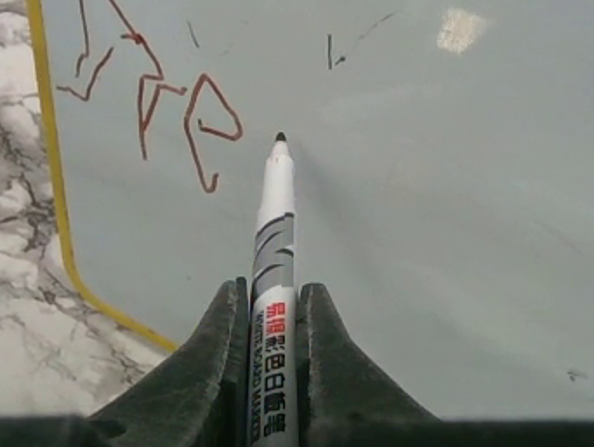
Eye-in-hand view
Depth reading at the white marker near (275,223)? A rough figure will do.
16 cm.

checking depth order, the surface at (513,46) or the surface at (343,141) nearer the camera?
The surface at (513,46).

Guess how far the surface at (346,28) is from the lens. A rough figure will do.
17 cm.

Ranking the surface at (384,157) and the surface at (296,393) by distance from the camera, which comes out farther?
The surface at (384,157).

